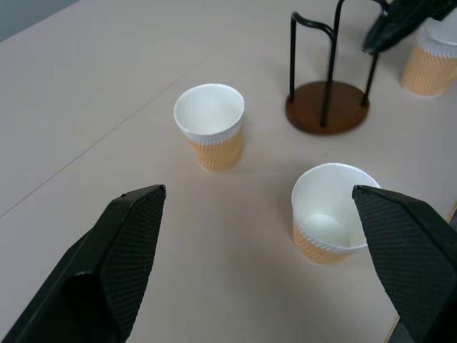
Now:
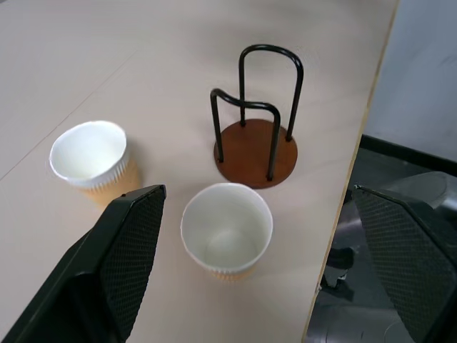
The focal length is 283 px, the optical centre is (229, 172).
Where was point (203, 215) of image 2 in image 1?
[309, 190]
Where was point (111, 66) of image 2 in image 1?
[226, 37]
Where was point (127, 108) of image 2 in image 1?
[237, 79]
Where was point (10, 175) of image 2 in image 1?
[129, 122]
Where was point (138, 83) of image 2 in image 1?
[251, 57]
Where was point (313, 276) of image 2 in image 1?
hidden
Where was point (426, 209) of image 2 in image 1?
on the gripper
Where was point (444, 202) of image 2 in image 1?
out of view
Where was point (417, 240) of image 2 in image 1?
on the gripper
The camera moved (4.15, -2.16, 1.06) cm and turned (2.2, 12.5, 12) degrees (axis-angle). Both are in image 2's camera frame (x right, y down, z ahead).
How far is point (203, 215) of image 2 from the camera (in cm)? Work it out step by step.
Same point in image 1: (309, 190)
Lens distortion: small
With the camera's turn undone = (309, 190) rotated by (-2.2, -12.5, -12) degrees = (249, 190)
Parallax in x = 249 - 203 = 46 px
Pixels from centre = 249 - 229 = 20 px
Depth = (focal length * move right - pixels from centre * move ahead) / parallax = (283 * 4.15 - 20 * 1.06) / 46 = (1174.45 - 21.2) / 46 = 1153.25 / 46 = 25.1 cm
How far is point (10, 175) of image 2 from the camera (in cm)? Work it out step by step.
Same point in image 1: (129, 122)
Lens distortion: too large to triangulate
Depth by eye ≈ 35.8 cm
